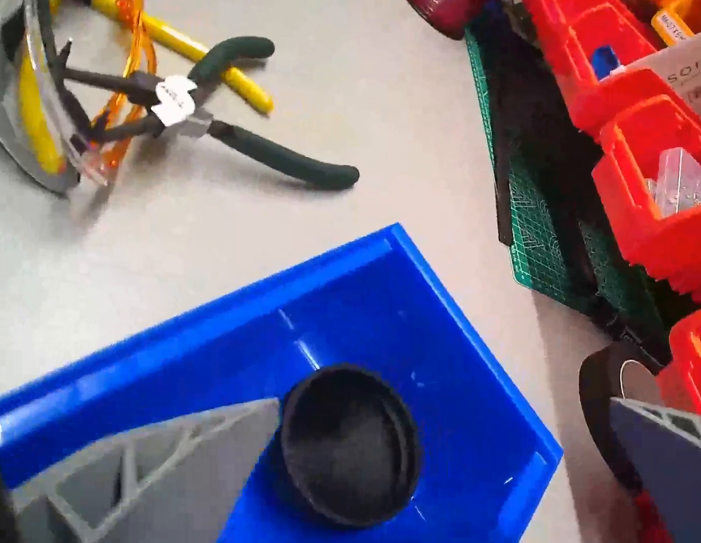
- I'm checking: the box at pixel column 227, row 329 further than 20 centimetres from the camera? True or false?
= False.
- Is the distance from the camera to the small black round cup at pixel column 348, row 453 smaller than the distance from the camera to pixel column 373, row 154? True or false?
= True.
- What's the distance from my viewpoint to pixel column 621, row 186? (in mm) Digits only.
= 279
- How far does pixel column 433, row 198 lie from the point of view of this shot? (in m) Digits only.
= 0.346
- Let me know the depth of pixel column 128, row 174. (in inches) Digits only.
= 8.7
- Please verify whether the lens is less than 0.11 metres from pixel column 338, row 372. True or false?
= False.
